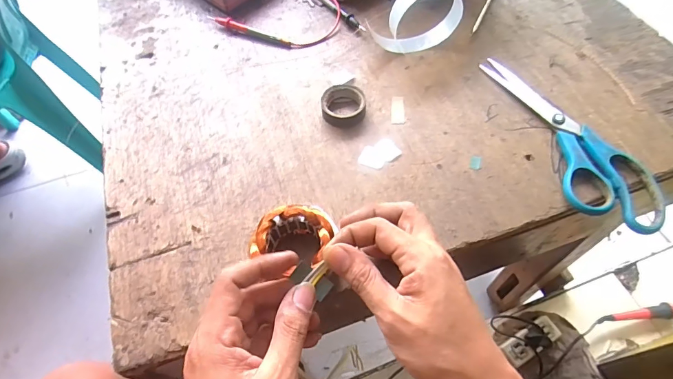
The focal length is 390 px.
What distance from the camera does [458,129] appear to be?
1.331 ft

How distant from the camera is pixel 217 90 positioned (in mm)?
452

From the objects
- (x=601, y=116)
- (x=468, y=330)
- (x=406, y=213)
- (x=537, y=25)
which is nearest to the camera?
(x=468, y=330)

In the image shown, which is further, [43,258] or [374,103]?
[43,258]

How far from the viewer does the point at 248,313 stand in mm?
269

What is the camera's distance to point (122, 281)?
342 millimetres

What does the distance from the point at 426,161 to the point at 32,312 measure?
113.5 cm

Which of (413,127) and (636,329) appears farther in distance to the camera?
(636,329)

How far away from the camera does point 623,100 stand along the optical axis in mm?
414

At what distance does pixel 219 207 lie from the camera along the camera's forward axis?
1.226ft

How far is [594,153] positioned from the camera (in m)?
0.371

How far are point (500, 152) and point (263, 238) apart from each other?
246 mm

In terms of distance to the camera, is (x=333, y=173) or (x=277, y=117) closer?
(x=333, y=173)

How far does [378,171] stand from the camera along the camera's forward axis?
1.259 feet

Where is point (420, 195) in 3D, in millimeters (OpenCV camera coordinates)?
(79, 6, 368)

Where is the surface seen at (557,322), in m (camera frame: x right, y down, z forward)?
(0.422, 0.255, 0.746)

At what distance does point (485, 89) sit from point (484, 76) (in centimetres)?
2.0

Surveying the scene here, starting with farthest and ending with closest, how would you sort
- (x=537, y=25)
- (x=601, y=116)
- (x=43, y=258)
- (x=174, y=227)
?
(x=43, y=258), (x=537, y=25), (x=601, y=116), (x=174, y=227)

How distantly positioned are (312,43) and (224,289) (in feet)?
1.141

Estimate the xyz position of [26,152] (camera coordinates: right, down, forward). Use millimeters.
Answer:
(-988, -117, 1243)

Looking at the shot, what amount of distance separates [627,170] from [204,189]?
0.406 m

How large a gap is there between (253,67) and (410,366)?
14.75 inches

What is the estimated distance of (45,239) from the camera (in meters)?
1.132
